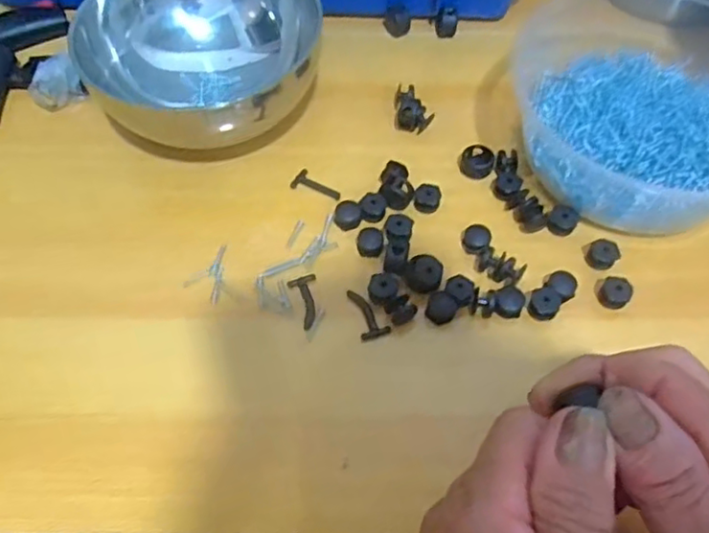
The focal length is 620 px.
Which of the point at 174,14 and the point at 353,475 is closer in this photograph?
the point at 353,475

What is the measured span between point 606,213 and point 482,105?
0.099 m

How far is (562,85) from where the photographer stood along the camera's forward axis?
0.343 metres

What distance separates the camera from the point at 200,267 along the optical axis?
30.4 cm

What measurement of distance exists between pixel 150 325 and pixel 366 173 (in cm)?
13.4

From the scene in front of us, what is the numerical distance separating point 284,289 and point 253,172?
7.7 cm

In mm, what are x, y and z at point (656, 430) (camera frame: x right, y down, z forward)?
(85, 46, 175)

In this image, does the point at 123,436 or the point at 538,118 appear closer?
the point at 123,436

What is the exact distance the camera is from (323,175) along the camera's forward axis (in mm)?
335

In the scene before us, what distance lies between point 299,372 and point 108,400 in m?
0.084

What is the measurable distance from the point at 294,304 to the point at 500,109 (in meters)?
0.164

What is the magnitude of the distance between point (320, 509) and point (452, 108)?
23.0cm

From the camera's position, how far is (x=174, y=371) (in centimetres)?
27.7

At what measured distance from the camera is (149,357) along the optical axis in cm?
28.1

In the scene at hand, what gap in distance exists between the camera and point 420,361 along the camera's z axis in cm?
27.6

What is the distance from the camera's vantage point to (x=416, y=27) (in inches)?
15.85

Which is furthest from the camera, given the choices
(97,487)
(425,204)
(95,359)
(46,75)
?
(46,75)

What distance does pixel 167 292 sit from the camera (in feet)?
0.976

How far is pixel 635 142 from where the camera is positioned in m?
0.323

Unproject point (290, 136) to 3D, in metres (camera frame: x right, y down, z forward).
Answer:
(-0.036, -0.073, 0.350)

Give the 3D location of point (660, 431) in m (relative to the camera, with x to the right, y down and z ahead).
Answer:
(0.085, 0.046, 0.174)

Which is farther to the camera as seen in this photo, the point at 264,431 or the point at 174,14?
the point at 174,14

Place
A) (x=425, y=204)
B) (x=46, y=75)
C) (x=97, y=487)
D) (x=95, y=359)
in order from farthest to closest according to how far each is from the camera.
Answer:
(x=46, y=75) > (x=425, y=204) > (x=95, y=359) > (x=97, y=487)
